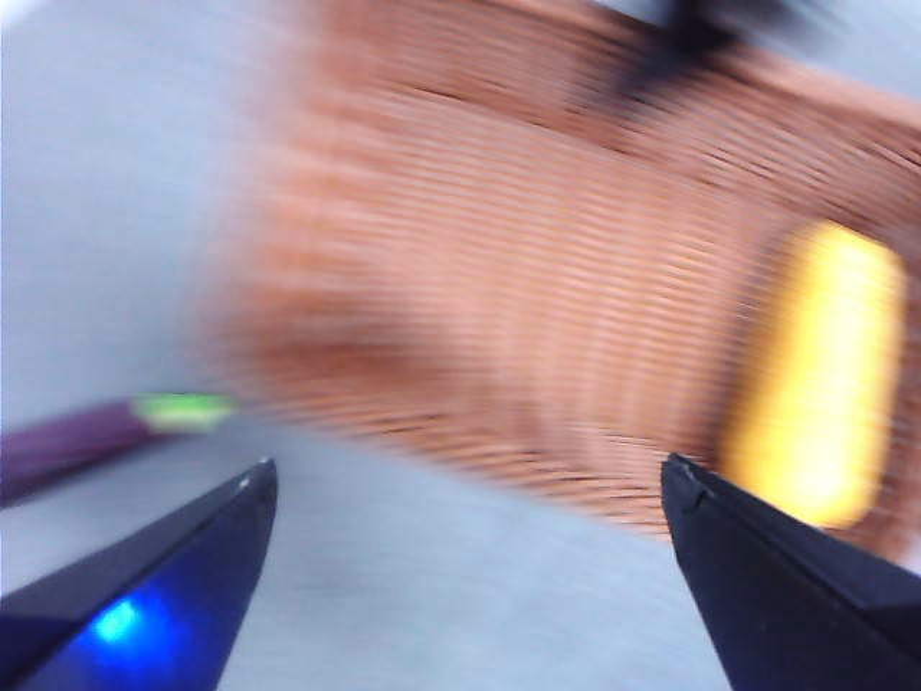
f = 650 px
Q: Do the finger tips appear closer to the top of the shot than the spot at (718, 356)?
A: no
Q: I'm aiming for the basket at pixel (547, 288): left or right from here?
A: right
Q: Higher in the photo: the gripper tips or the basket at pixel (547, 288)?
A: the basket at pixel (547, 288)
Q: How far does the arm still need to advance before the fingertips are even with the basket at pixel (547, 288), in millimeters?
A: around 221 millimeters
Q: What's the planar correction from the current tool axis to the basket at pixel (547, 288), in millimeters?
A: right 40 millimeters; down 21 millimeters
